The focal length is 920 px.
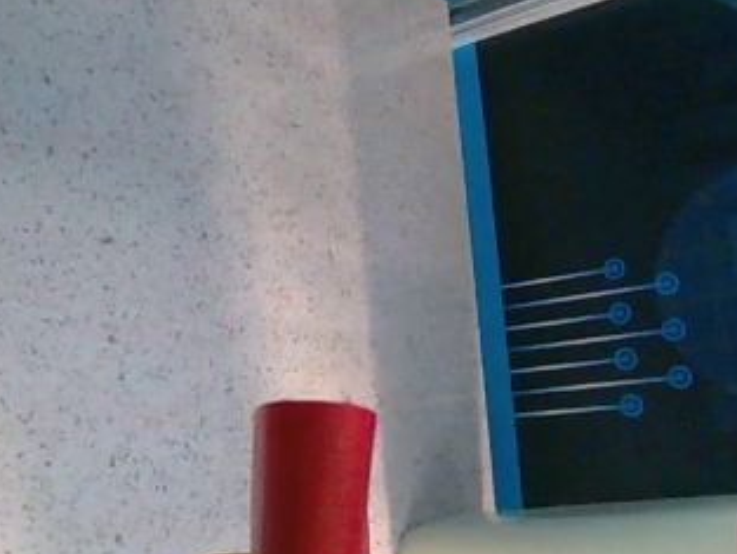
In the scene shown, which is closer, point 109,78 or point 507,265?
point 109,78

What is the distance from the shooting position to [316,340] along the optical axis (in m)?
0.53

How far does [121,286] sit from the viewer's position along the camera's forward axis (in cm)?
40.4

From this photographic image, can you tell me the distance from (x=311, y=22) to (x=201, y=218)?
19.5cm

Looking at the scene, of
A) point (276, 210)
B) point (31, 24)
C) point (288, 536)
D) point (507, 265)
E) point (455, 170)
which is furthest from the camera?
point (507, 265)

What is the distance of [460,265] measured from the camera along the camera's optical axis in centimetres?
72.9

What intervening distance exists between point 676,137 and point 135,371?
0.53 meters

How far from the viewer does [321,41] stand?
1.967 ft

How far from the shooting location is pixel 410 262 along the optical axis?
657mm

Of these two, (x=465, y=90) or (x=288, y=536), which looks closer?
(x=288, y=536)

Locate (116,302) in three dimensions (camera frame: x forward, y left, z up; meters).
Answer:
(0.400, 0.112, -0.012)

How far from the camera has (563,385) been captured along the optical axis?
0.78 m

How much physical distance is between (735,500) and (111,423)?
0.33m

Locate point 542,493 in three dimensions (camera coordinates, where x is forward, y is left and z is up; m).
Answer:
(0.775, -0.143, -0.179)

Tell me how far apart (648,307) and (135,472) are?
489 mm

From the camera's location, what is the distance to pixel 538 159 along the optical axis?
0.82 meters

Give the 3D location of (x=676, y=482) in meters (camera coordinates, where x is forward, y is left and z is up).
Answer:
(0.725, -0.235, -0.157)

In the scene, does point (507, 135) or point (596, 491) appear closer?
point (596, 491)

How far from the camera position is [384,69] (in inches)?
26.47

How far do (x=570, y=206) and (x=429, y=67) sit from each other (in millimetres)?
173

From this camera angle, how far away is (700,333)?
733 mm

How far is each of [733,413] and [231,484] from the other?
0.43 meters

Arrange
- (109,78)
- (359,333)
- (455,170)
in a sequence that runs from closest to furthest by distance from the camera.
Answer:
(109,78)
(359,333)
(455,170)
